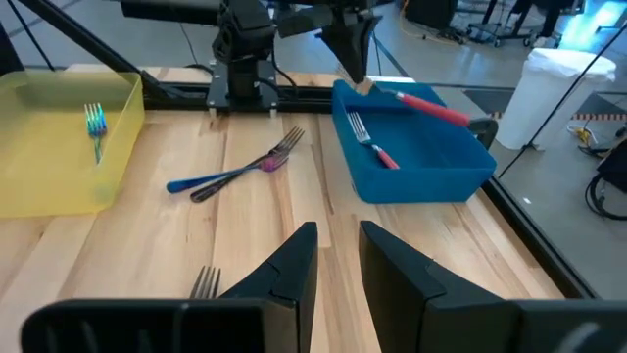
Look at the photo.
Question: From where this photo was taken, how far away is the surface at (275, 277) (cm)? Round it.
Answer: The camera is 6 centimetres from the surface at (275, 277).

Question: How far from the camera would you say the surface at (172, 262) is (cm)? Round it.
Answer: The depth is 34 centimetres.

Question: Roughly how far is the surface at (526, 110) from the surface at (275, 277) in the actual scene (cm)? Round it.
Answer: 249 centimetres

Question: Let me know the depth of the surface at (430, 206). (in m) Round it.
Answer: 0.44 metres or so.

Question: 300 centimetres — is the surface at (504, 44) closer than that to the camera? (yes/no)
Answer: No

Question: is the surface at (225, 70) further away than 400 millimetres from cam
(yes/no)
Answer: Yes

